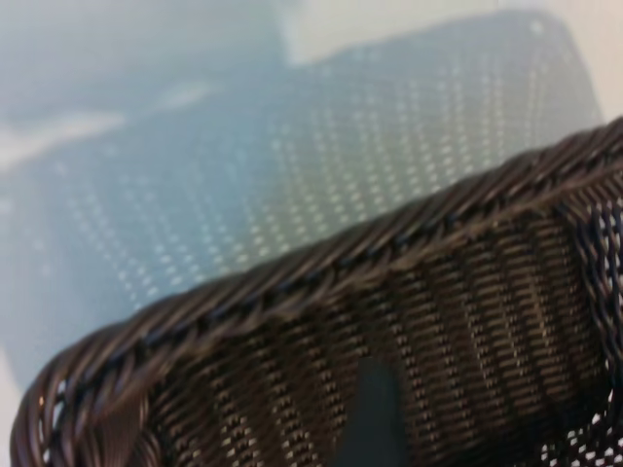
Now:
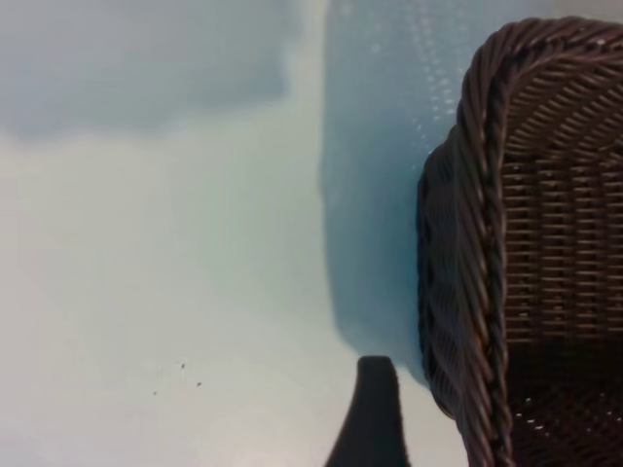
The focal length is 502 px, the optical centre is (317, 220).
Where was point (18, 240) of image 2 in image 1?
out of view
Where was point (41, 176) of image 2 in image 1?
out of view
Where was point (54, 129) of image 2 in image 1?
out of view
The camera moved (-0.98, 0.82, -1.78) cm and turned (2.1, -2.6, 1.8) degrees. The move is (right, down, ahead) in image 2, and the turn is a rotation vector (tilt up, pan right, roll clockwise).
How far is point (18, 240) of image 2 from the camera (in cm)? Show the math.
Same point in image 1: out of view, so can't triangulate
Depth by eye ≈ 25.5 cm
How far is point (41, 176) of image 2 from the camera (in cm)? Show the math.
Same point in image 1: out of view, so can't triangulate
Depth by eye ≈ 25.9 cm
